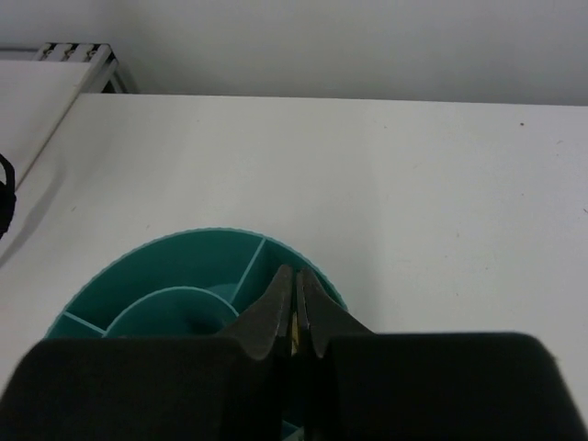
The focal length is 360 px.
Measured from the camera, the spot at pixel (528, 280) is 26.8 centimetres away.
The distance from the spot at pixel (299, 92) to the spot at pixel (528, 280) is 36.8 centimetres.
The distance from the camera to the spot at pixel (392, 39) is 43.1 centimetres.
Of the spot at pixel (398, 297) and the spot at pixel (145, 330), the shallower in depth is the spot at pixel (145, 330).
